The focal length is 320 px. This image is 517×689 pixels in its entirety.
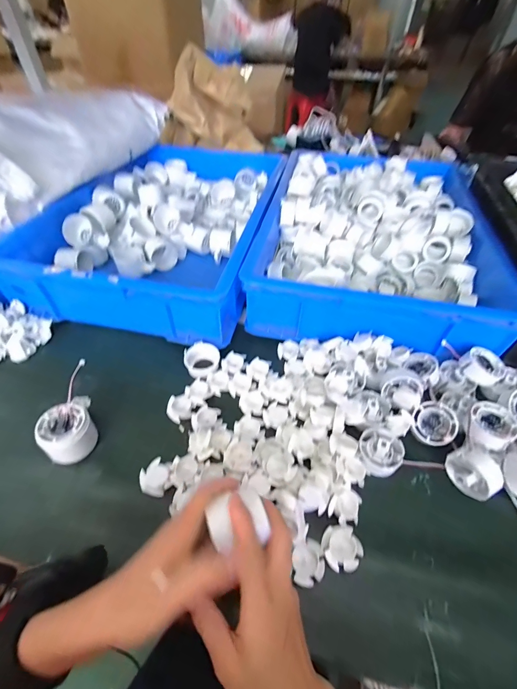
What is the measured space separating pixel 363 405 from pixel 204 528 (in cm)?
25.7

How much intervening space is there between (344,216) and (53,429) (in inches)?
22.41

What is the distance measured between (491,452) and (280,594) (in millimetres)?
318

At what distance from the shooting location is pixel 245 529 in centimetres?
25.6

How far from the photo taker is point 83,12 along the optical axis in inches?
48.87

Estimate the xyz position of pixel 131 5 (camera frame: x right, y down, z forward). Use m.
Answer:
(-0.503, -1.344, 1.255)

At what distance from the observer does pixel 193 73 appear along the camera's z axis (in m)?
0.811

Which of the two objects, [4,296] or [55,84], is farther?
[55,84]

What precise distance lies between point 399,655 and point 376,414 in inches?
9.49

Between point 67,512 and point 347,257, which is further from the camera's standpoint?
point 347,257

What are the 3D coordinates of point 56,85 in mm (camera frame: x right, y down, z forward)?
(-736, -945, 1154)

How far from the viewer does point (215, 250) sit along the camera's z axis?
0.685 meters

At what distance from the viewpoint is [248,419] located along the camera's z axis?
44.1 centimetres

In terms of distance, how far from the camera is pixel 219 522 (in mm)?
263

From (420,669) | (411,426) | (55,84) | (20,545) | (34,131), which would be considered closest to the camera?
(420,669)

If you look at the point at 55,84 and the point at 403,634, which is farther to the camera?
the point at 55,84

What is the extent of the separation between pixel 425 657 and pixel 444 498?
191mm

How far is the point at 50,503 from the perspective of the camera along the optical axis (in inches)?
14.57

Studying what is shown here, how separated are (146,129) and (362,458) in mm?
857

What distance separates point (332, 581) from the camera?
12.56 inches

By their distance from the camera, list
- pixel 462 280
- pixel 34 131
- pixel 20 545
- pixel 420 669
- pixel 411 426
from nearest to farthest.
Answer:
1. pixel 420 669
2. pixel 20 545
3. pixel 411 426
4. pixel 462 280
5. pixel 34 131

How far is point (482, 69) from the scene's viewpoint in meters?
1.252

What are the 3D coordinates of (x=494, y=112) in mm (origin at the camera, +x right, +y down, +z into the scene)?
(936, -919, 1255)
